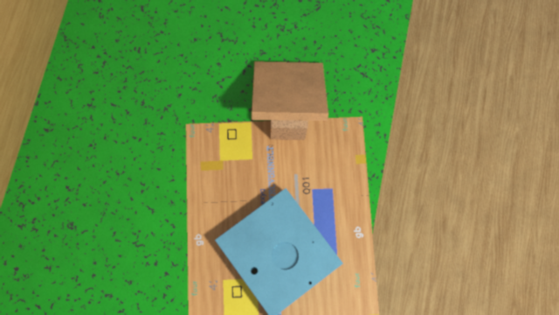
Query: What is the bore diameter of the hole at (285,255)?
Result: Approximately 4.9 cm.
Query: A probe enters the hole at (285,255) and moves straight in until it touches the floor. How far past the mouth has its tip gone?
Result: Approximately 0.8 cm.
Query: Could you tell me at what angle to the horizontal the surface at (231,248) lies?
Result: Approximately 0°.
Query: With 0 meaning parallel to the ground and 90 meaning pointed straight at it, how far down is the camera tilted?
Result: Approximately 76°.
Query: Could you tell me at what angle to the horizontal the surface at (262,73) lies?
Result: Approximately 36°.
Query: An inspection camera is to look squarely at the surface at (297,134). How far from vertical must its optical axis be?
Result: Approximately 90°.
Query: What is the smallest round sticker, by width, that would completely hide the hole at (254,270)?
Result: Approximately 1.4 cm.
